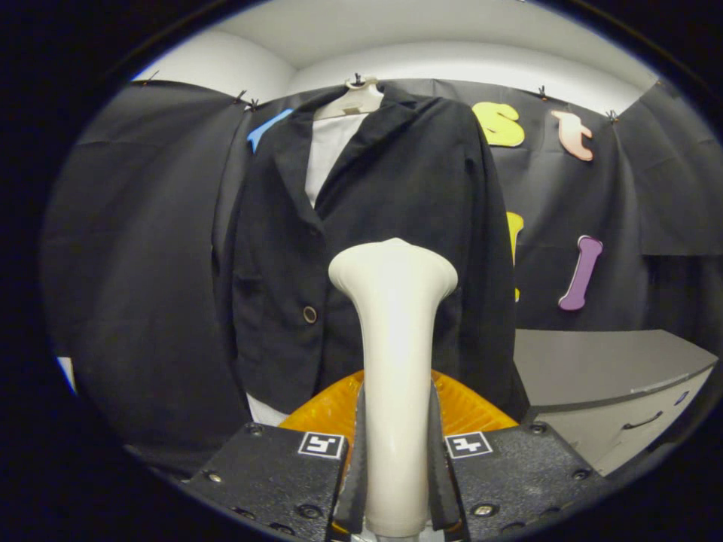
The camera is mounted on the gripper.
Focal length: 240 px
**Say the depth of the spot at pixel (273, 242). Round it.**
33cm

**What depth does the camera see the spot at pixel (199, 232) at? Round it.**
79cm

**Depth check: which is nearer the camera, the spot at pixel (250, 208) or the spot at pixel (514, 192)?**
the spot at pixel (250, 208)

**How far back from the lens is the spot at pixel (357, 162)? Round it.**
30cm

